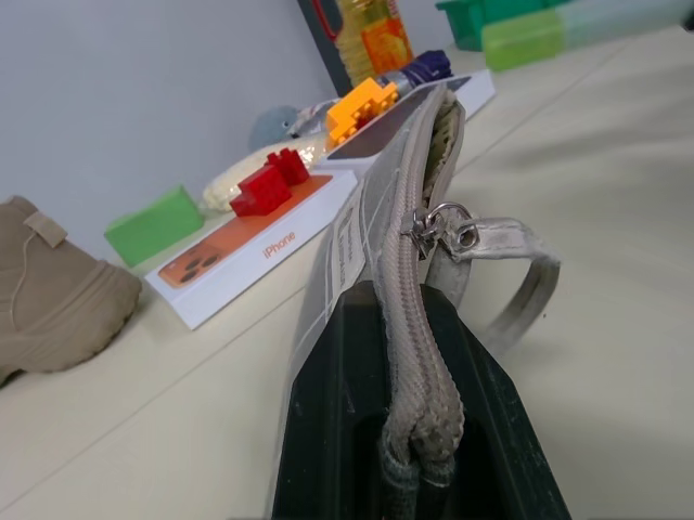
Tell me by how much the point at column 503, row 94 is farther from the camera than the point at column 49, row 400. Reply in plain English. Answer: By about 10.5 centimetres.
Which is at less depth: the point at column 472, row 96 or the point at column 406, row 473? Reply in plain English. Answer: Going with the point at column 406, row 473.
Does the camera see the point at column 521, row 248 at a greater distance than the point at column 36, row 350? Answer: No
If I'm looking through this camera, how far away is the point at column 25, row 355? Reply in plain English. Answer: Roughly 32.9 centimetres.
